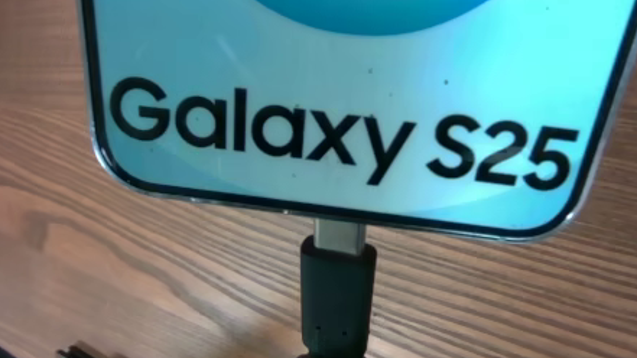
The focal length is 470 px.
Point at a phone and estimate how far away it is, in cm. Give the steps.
Location: (361, 84)
Edge pixels: (90, 93), (620, 93)
Apparent size = 620 - 90 = 530 px
Actual size: about 6.8 cm
Distance from the camera = focal length * actual size / apparent size = 470 * 6.8 / 530 = 6.0 cm
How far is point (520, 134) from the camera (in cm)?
6.0
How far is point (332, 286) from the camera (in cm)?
8.1
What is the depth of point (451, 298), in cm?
28.7
